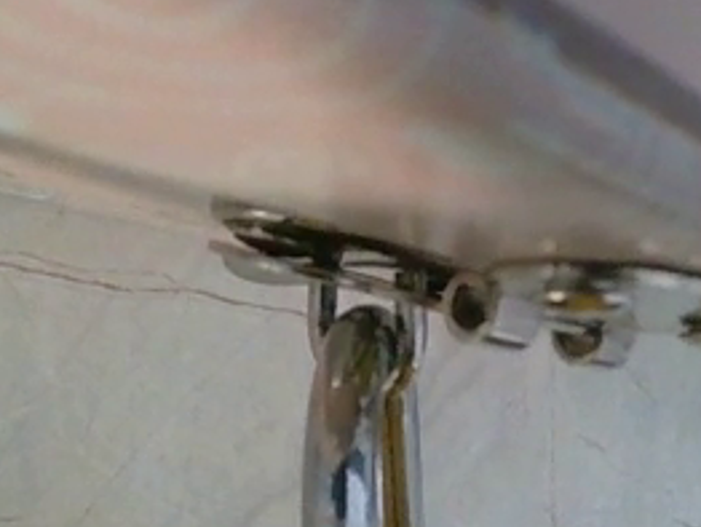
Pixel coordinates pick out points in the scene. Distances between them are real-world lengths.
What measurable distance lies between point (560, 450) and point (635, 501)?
0.118 feet

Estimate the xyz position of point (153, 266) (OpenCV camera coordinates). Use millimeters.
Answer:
(-23, 0, 124)

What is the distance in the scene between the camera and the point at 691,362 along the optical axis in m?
0.23

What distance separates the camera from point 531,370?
18.4 centimetres

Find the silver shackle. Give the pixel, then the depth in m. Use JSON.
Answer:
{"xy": [343, 472], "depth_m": 0.069}

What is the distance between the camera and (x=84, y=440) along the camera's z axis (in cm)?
11.8

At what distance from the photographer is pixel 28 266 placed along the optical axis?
112 millimetres

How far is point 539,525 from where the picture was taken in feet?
0.62

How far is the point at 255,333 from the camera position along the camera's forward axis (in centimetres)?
13.6

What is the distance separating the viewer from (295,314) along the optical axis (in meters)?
0.14

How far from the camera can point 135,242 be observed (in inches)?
4.79

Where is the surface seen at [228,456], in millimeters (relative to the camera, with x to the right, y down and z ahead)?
(-16, 25, 134)

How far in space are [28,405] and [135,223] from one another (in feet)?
0.08

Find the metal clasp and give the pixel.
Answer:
(485, 290)

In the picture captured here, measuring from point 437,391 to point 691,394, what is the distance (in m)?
0.09
